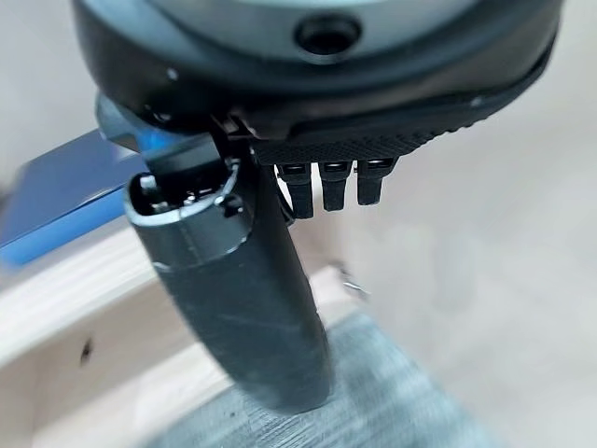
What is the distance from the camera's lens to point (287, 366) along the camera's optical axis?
0.299 feet

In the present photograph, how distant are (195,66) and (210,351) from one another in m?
0.070

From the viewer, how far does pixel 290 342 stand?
0.086 m

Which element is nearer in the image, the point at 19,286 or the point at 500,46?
the point at 500,46

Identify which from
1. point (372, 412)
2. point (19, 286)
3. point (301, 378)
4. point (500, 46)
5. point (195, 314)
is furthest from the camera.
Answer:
point (372, 412)

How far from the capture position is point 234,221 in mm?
62

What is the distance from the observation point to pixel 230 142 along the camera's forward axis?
60 mm

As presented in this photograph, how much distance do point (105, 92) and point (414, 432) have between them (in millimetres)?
644

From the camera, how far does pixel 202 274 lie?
6.4 centimetres

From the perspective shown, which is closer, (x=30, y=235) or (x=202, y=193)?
(x=202, y=193)

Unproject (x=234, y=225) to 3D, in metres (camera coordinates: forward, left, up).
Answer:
(0.062, 0.014, 0.002)

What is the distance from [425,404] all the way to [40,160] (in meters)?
0.788

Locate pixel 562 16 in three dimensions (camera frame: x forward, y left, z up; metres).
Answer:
(0.159, -0.153, 0.125)

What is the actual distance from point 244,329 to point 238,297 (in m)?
0.012

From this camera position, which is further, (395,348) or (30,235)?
(395,348)

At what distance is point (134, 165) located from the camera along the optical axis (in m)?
0.372

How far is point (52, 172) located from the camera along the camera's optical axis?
1.367 feet

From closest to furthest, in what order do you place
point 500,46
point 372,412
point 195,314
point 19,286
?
point 500,46, point 195,314, point 19,286, point 372,412

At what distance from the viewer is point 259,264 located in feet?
0.226

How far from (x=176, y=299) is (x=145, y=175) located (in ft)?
0.096

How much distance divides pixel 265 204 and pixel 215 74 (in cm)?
3.1

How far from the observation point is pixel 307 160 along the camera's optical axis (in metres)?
0.076

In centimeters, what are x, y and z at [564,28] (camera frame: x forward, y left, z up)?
(15.9, -15.4, 11.8)
